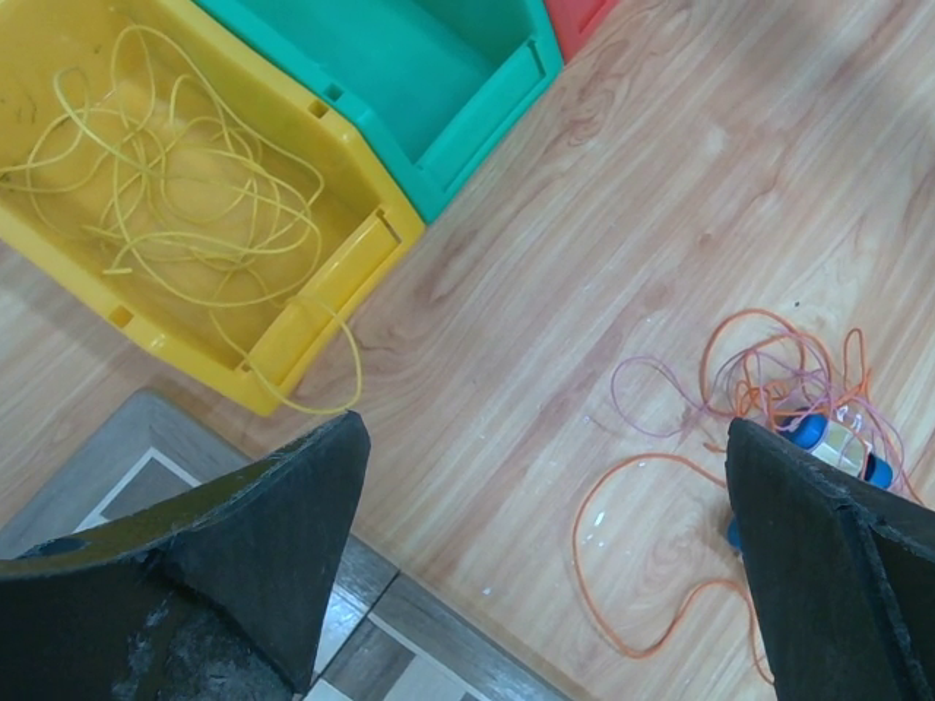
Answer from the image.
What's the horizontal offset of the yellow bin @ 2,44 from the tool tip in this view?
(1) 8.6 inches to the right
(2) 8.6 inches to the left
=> 2
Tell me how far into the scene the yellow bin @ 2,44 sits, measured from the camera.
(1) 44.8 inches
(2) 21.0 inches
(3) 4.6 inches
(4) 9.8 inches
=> 4
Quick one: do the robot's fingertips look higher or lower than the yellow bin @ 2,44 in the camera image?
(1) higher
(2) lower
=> 2
